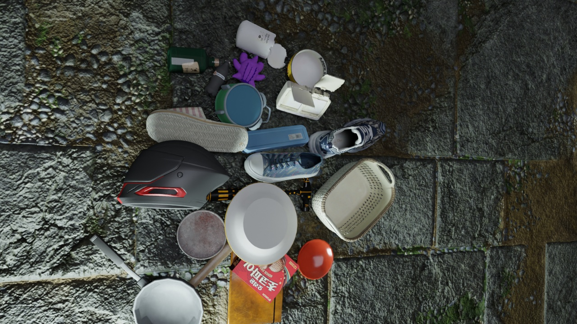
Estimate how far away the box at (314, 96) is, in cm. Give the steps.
Opposite edges: (284, 84), (343, 84)
Actual size across the view ≈ 16.5 cm
Apparent size = 343 − 284 = 59 px
Focal length ≈ 410 px
Distance from the camera = focal length × actual size ÷ apparent size = 410 × 16.5 ÷ 59 = 114.7 cm
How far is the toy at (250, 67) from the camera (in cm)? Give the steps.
Opposite edges: (244, 52), (244, 82)
Actual size across the view ≈ 8.6 cm
Apparent size = 82 − 52 = 30 px
Distance from the camera = focal length × actual size ÷ apparent size = 410 × 8.6 ÷ 30 = 117.5 cm
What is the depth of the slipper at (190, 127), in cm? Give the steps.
Opposite edges: (146, 119), (248, 138)
Actual size across the view ≈ 27.4 cm
Apparent size = √((248 − 146)² + (138 − 119)²) = 104 px
Distance from the camera = focal length × actual size ÷ apparent size = 410 × 27.4 ÷ 104 = 108.0 cm
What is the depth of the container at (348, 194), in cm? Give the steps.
Opposite edges: (326, 227), (387, 166)
Actual size across the view ≈ 25.7 cm
Apparent size = √((387 − 326)² + (227 − 166)²) = 86 px
Distance from the camera = focal length × actual size ÷ apparent size = 410 × 25.7 ÷ 86 = 122.5 cm
